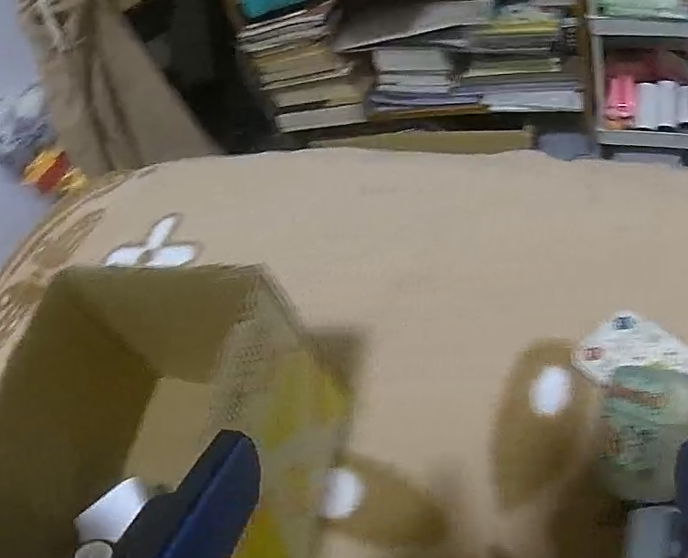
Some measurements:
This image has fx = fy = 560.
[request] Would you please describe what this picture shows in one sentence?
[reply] An open cardboard box with a white item inside stands on a beige flower-patterned cloth surface beside a greenish package, with dark gripper fingers in front and shelves of stacked books and papers behind.
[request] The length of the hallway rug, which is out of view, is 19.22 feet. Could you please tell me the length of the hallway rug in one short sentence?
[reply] The hallway rug is 19.22 feet long.
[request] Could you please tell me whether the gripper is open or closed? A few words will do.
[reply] It is open.
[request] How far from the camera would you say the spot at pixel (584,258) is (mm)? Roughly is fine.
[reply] About 313 millimetres from the camera.
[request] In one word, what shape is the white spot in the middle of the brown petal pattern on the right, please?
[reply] Oval
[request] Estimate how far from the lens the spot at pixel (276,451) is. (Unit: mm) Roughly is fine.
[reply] Close to 228 millimetres.
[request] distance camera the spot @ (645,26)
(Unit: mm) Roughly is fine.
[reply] Approximately 745 millimetres.
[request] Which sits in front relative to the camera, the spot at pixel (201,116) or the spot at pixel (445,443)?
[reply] The spot at pixel (445,443) sits closer.
